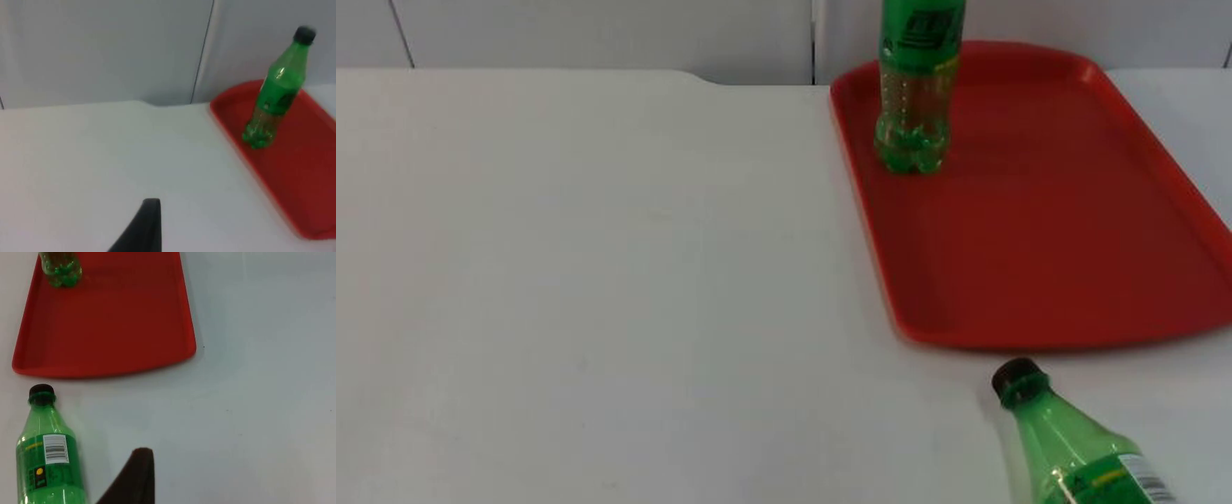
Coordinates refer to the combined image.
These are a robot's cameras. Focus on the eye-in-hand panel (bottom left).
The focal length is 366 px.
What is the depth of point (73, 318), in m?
0.58
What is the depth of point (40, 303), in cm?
61.2
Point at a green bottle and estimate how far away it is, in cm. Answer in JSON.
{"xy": [57, 252], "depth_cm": 59.2}
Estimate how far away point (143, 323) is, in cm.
56.9
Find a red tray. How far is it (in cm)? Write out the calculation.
Position in the image: (117, 319)
Edge pixels: (24, 311), (185, 285)
Apparent span = √((185 − 24)² + (311 − 285)²) = 163 px
Physical span ≈ 26.0 cm
Distance = focal length × physical span / apparent span = 366 × 26.0 / 163 = 58.4 cm
